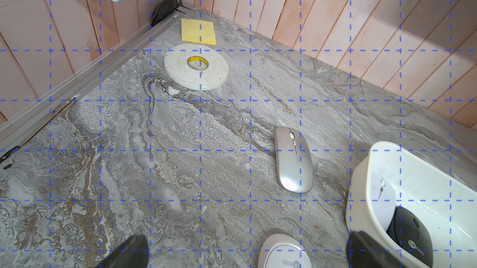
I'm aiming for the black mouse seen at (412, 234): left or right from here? right
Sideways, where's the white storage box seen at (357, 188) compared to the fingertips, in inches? 5.9 to the right
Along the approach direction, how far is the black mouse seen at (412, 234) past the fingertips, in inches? 4.8
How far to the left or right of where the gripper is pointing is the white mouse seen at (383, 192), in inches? 7.9 to the right
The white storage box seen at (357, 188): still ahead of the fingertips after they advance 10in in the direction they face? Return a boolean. false
